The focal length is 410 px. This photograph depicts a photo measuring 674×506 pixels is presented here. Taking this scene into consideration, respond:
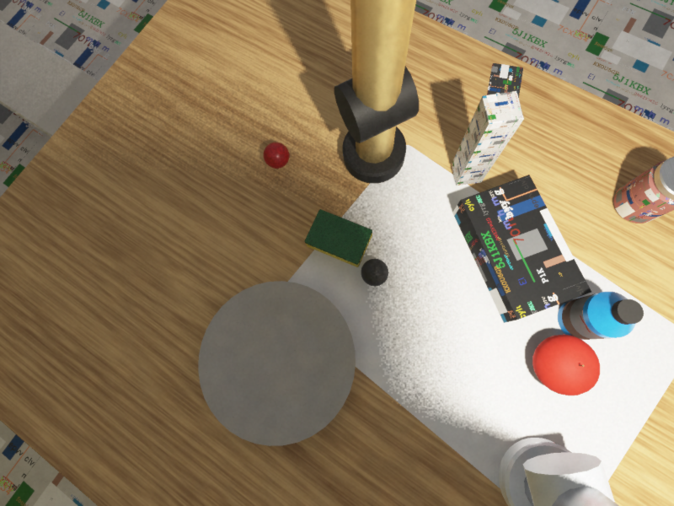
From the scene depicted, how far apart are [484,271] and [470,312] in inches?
2.58

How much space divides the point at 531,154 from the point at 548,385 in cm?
37.1

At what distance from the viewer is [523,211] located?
1.968 ft

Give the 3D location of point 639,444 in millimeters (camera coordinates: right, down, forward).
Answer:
(424, 267, 570)

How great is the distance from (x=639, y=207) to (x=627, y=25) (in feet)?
4.031

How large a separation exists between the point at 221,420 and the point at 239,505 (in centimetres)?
12.2

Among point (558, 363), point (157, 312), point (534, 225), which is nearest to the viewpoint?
point (558, 363)

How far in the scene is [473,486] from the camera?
1.878 ft

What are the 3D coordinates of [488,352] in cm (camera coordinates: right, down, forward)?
(22.8, 15.0, 61.2)

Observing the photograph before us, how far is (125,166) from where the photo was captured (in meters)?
0.733

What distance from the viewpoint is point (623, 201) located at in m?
0.624

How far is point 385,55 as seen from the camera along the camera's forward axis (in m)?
0.415

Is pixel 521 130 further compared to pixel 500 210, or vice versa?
pixel 521 130

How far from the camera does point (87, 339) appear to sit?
2.173 feet

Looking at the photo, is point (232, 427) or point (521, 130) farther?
point (521, 130)

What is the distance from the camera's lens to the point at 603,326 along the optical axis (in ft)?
1.701

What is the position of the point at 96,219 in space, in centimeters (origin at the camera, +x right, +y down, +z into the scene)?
(-42.1, -5.8, 71.2)

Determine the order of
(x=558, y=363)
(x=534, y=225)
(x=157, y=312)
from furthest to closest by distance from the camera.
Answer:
1. (x=157, y=312)
2. (x=534, y=225)
3. (x=558, y=363)

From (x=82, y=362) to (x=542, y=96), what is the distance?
889 mm

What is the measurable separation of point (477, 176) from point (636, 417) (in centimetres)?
41.4

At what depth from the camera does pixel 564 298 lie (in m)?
0.566

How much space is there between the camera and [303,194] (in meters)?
0.696

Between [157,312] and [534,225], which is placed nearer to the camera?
[534,225]
